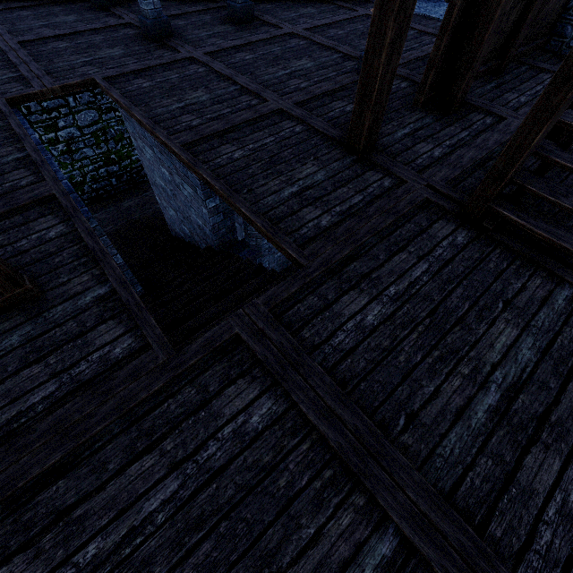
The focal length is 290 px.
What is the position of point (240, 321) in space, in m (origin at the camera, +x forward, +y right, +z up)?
(2.63, -0.42, -0.32)

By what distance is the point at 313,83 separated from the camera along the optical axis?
225 inches

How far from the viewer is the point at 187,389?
2.31 m

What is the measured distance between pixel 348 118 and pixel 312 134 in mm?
867

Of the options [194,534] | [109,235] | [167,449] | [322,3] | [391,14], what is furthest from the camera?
[109,235]

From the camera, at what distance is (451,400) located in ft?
7.61

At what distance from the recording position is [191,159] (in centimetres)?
405

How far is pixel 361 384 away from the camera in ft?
7.78

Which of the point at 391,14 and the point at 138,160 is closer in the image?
the point at 391,14

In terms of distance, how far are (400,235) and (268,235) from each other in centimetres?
156

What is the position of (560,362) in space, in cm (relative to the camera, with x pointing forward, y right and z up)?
(253, 242, -67)

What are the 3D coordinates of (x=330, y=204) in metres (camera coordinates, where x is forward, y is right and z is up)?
(3.64, 0.56, 1.04)

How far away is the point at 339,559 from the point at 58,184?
189 inches

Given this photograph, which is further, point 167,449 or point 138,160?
point 138,160

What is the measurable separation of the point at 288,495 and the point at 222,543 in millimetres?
480

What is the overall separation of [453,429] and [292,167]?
3.56 meters

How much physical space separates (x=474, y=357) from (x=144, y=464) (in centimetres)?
278

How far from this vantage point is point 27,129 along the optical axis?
468 centimetres

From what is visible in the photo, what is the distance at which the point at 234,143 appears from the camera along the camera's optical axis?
14.4ft

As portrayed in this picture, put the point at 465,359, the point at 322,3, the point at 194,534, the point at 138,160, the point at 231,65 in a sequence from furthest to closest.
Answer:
the point at 138,160
the point at 322,3
the point at 231,65
the point at 465,359
the point at 194,534

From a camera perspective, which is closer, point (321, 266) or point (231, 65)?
point (321, 266)

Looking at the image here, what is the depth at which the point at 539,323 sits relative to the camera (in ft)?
9.00

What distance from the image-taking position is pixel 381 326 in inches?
106
